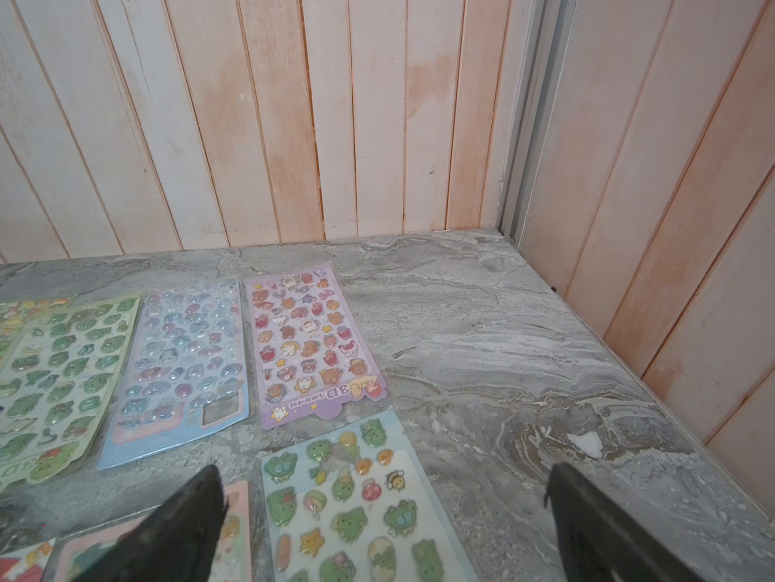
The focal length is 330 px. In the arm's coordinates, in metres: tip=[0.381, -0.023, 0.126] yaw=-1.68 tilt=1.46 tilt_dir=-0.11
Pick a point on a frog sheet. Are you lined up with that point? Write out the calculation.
Frog sheet: pixel (343, 515)
Spot straight below the gripper: below the image
Gap right in the image ≈ -0.031 m
Gap up in the image ≈ 0.046 m
Image right, in the arm's axes = (cos(yaw), sin(yaw)) = (cos(-1.68), sin(-1.68)) = (-0.109, -0.994)
Image up, in the arm's axes = (-sin(yaw), cos(yaw)) = (0.994, -0.109)
Move = gap right * image right + gap up * image up = -0.031 * (-0.109, -0.994) + 0.046 * (0.994, -0.109) = (0.049, 0.026) m
Target = tip + move = (0.381, -0.023) + (0.049, 0.026) = (0.430, 0.003) m
Distance to move = sqrt(0.049^2 + 0.026^2) = 0.055 m
Lined up (within 0.02 m)? 0.055 >= 0.02, so no
